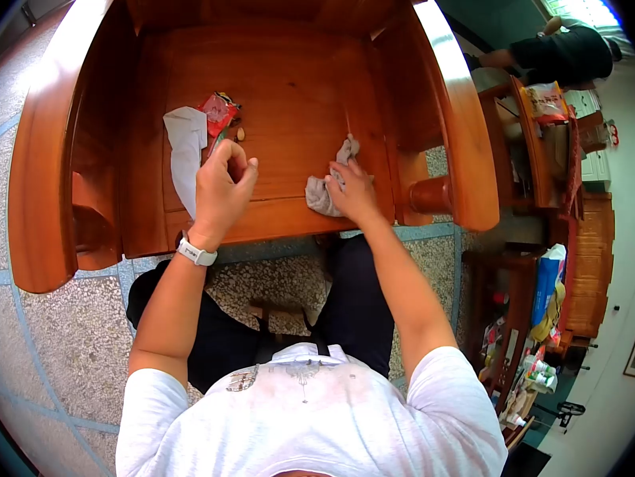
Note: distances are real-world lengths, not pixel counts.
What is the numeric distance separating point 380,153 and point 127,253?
1.893ft

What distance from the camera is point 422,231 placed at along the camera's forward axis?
1.090m

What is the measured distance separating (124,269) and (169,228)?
50.2 cm

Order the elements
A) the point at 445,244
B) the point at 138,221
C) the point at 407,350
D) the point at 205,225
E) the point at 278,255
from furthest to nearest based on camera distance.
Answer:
1. the point at 445,244
2. the point at 278,255
3. the point at 138,221
4. the point at 407,350
5. the point at 205,225

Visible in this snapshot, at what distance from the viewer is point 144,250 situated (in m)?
0.366

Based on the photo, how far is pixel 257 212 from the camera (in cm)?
44.2

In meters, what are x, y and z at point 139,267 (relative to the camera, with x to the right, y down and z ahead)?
(-0.609, 0.096, 0.671)

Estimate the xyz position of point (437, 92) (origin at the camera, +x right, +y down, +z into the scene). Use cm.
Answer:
(22.4, -27.0, 35.5)

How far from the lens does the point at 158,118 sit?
359 millimetres

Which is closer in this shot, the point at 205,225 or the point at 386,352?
the point at 205,225

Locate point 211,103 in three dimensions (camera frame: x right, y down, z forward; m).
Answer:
(-0.203, -0.260, 0.387)

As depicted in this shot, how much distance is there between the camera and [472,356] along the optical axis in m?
1.298

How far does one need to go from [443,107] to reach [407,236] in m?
0.760

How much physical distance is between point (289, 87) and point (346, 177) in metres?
0.247

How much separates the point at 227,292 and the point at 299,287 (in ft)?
0.853

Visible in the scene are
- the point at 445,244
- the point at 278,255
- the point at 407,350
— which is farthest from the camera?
the point at 445,244

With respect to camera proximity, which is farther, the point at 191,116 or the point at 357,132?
the point at 357,132

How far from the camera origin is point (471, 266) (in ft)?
4.122

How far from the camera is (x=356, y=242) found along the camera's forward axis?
0.516 metres

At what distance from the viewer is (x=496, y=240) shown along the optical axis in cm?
138.2

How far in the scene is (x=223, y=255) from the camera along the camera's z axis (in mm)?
789

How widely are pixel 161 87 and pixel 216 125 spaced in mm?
169
